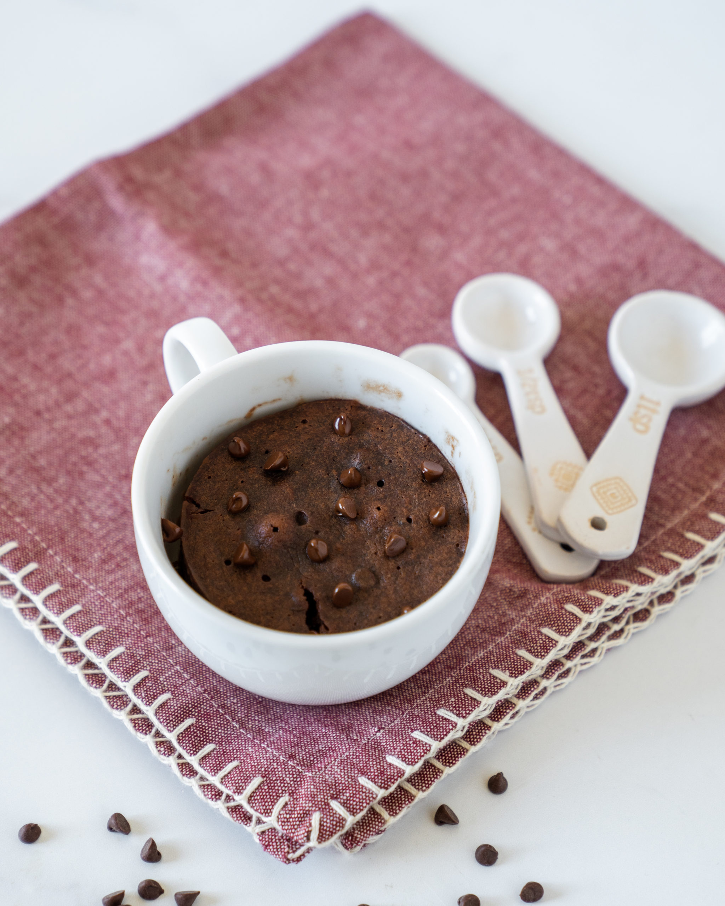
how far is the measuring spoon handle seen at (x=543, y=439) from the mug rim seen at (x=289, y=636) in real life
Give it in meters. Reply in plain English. The mug rim seen at (x=289, y=636) and the measuring spoon handle seen at (x=543, y=439) are 0.123 meters apart.
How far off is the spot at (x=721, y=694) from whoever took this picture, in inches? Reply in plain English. Along the camera's viewing axis, the spot at (x=721, y=694) is 13.8 inches out.
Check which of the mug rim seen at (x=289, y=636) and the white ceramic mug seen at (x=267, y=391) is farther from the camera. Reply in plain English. Of the mug rim seen at (x=289, y=636) and the white ceramic mug seen at (x=267, y=391), the one sitting further away is the white ceramic mug.
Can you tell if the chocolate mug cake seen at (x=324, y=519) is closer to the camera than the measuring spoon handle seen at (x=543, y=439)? yep
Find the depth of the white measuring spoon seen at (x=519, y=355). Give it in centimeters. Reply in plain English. The white measuring spoon seen at (x=519, y=355) is at a depth of 39.2 centimeters.
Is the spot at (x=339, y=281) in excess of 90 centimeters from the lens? nope
